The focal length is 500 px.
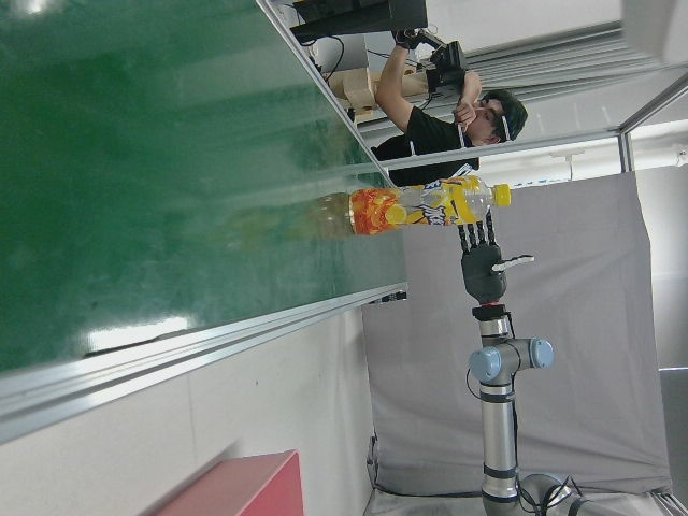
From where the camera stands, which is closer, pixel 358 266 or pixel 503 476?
pixel 358 266

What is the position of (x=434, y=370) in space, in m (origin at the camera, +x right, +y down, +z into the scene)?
(0.300, 0.380, 1.672)

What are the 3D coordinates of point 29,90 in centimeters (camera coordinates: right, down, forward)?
(-10.3, -5.4, 16.1)

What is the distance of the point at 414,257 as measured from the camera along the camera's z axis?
5.523 feet

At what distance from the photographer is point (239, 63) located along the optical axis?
34.5 centimetres

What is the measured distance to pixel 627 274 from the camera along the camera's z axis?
1.549 metres

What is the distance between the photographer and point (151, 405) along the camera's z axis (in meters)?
0.538

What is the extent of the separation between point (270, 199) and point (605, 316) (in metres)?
1.488

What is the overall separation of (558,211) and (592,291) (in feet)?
0.908

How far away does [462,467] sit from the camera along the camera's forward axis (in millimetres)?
1643

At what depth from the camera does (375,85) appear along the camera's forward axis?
209.9cm

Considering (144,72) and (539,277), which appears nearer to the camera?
(144,72)

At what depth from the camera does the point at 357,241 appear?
29.51 inches

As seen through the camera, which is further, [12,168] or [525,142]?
[525,142]

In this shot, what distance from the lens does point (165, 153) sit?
0.775ft

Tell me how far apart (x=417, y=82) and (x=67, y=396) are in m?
2.196

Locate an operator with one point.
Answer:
[445,117]

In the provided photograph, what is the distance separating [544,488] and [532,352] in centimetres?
35.6
